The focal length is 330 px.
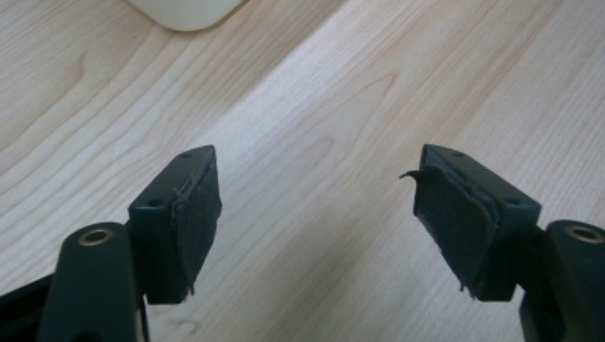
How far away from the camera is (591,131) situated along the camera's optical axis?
15.6 cm

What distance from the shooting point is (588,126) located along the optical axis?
0.514 ft

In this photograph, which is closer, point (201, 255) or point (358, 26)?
point (201, 255)

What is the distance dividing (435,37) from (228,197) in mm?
135

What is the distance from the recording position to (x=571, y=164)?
0.150m

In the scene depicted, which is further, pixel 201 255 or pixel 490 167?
pixel 490 167

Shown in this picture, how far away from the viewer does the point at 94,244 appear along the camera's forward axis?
0.066 metres

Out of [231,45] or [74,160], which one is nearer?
[74,160]

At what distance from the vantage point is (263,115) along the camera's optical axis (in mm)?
160

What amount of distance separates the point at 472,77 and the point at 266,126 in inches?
4.13

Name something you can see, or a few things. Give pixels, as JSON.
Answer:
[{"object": "white tray", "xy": [183, 5]}]

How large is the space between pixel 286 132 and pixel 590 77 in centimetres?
15.3

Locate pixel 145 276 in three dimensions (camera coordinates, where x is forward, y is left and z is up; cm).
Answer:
(7.3, 3.5, -2.4)

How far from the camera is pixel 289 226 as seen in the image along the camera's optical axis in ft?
0.462

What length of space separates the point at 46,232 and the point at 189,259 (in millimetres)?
106

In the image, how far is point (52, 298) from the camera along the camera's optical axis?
0.175ft

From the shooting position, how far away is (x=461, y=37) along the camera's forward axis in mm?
176

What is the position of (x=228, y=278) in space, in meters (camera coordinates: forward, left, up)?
(0.133, 0.030, -0.043)
